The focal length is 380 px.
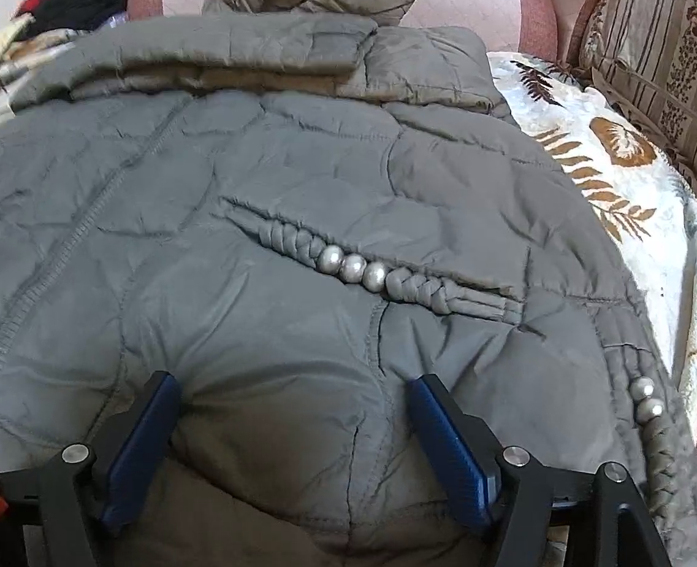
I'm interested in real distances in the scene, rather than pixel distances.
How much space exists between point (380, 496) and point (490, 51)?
0.677 metres

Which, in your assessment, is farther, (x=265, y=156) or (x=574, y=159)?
(x=574, y=159)

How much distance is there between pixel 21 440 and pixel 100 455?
0.159ft

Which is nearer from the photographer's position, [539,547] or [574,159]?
[539,547]

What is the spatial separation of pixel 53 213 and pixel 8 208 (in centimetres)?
4.5

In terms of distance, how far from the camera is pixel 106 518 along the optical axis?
50 millimetres

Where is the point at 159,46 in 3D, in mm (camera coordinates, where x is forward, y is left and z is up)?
(235, 147, 196)

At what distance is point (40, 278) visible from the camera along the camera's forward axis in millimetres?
117

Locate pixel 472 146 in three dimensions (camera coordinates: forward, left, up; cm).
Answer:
(21.0, -7.7, 8.1)

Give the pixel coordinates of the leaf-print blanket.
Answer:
(669, 235)

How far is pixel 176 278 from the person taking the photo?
0.416 ft

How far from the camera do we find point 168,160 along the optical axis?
0.604 feet

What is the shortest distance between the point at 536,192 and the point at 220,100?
0.224m

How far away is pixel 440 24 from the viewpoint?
1.656ft

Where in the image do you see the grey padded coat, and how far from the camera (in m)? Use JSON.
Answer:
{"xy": [276, 235], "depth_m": 0.147}

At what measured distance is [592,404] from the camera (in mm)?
105

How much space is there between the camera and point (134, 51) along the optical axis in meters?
0.234

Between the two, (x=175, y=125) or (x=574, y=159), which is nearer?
(x=175, y=125)

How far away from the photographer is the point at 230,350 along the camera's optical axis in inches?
4.31
